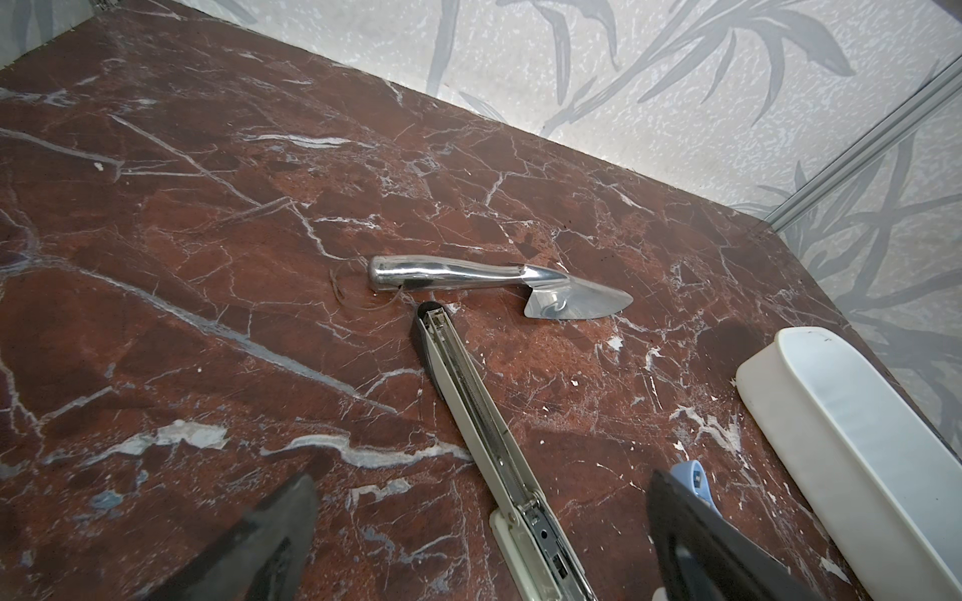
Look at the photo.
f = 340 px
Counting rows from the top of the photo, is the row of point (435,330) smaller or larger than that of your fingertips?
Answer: smaller
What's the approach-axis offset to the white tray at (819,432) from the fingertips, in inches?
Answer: 6.2
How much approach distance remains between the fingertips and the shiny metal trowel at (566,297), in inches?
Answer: 9.2
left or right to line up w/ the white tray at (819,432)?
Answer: right
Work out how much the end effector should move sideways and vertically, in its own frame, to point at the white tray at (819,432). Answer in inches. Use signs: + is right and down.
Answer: 12.3, 5.9
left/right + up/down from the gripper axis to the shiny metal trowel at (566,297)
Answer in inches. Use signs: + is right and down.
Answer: 3.5, 2.4
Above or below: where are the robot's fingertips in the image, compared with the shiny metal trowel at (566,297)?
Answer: below
